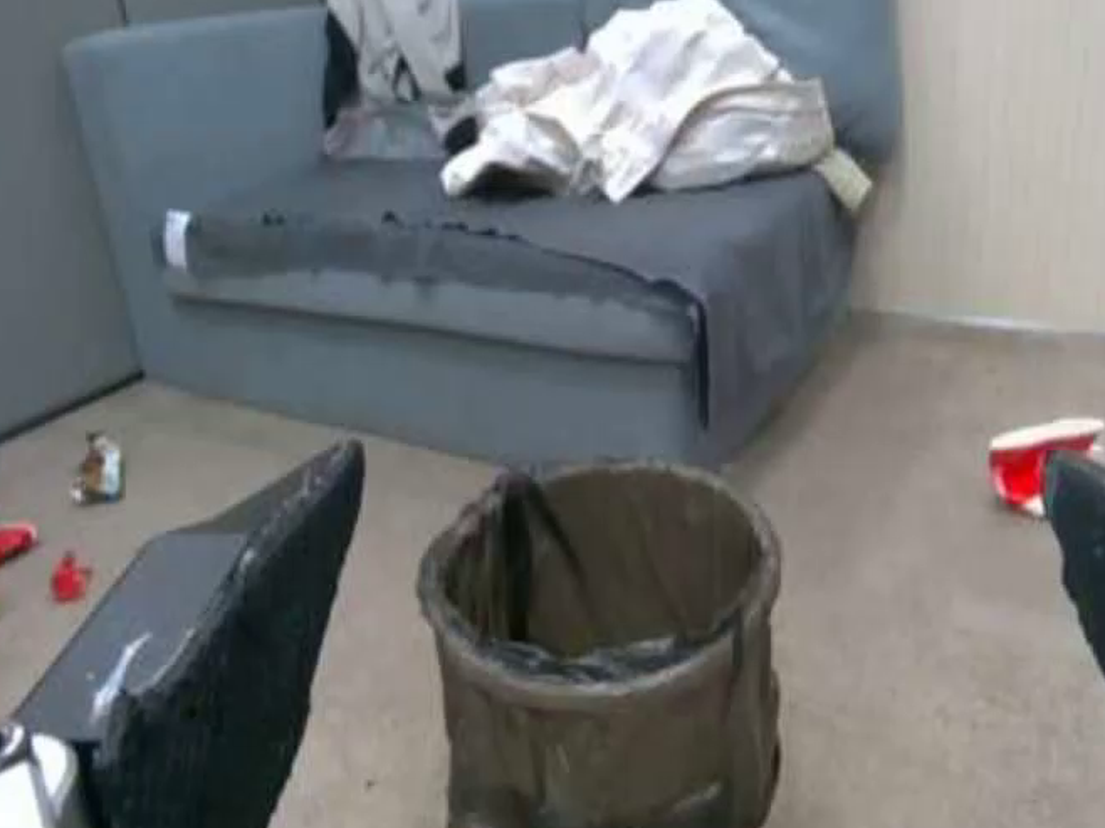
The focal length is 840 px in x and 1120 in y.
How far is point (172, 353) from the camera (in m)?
1.811
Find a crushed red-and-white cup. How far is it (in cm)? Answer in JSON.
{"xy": [1021, 452], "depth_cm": 107.0}
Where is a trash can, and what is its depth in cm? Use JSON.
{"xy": [595, 600], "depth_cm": 71.9}
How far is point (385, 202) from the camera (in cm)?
144.5
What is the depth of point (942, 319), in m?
1.689
